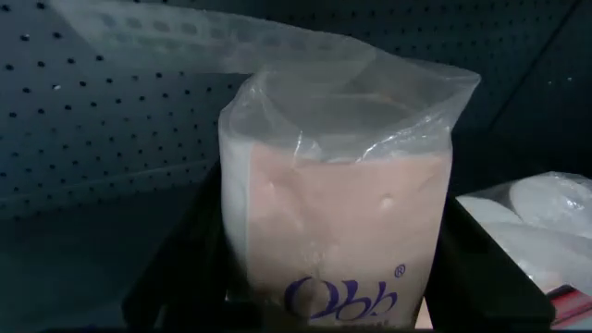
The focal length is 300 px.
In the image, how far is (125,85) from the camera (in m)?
0.35

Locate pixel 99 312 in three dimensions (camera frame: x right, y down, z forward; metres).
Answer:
(-0.229, 0.166, 0.351)

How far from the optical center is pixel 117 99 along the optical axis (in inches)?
14.41

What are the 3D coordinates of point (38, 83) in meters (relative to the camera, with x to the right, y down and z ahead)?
(-0.277, -0.095, 0.323)

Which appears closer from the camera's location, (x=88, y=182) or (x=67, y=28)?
(x=67, y=28)

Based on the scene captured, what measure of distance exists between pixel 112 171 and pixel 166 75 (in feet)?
0.55

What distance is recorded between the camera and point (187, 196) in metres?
0.46

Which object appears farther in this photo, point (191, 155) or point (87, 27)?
point (191, 155)

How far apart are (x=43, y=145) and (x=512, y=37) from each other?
2.265ft

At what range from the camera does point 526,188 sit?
0.809 ft

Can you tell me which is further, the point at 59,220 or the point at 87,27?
the point at 59,220

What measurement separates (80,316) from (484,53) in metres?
0.67

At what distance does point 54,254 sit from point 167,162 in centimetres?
18.5

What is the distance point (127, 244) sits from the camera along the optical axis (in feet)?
1.33

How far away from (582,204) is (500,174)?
0.32 metres

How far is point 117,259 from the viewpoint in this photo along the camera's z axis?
39.2cm

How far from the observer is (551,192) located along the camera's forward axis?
0.24m

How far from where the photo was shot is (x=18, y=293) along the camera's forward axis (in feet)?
1.17

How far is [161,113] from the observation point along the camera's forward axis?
38.8 centimetres

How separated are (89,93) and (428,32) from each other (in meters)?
0.45

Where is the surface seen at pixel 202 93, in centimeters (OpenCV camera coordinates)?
(-11.9, -10.0, 38.9)
